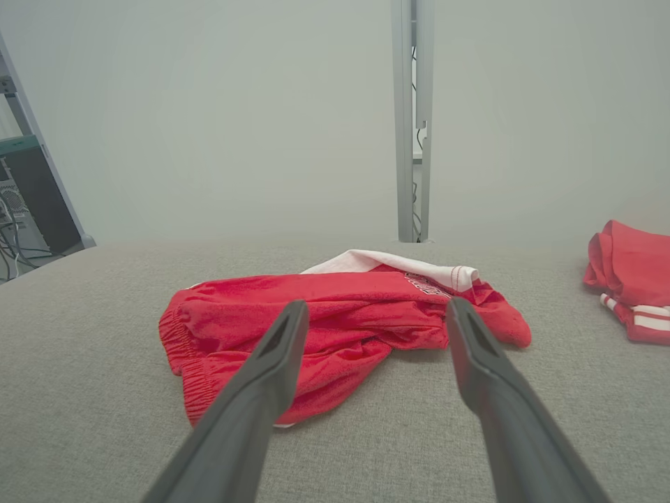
Comparing the surface at (496, 301) with the surface at (78, 98), the nearer to the camera is the surface at (496, 301).
The surface at (78, 98) and the surface at (494, 372) sit about 44.6 inches from each other.
Checking the surface at (264, 234) against the surface at (474, 70), the farther from the camera turns out to be the surface at (264, 234).
The real-world distance between the surface at (151, 227) and the surface at (264, 234) is approximately 13.5 inches.
In camera coordinates, the surface at (166, 283) has a depth of 16.5 inches.
In camera coordinates, the surface at (151, 227) has a depth of 40.2 inches.
The surface at (494, 372) lies at roughly 2.8 inches from the camera.
